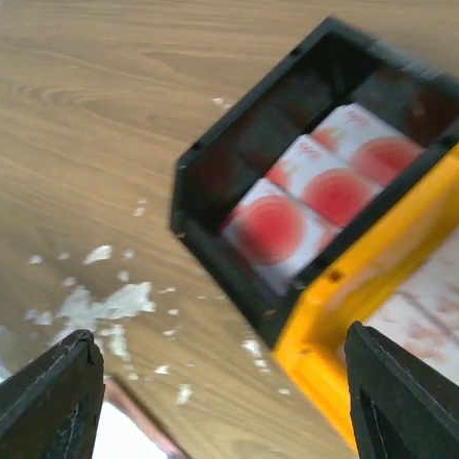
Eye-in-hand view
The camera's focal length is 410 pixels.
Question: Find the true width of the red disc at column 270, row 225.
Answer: 5.0 centimeters.

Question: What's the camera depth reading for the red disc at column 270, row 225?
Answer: 30.0 centimeters.

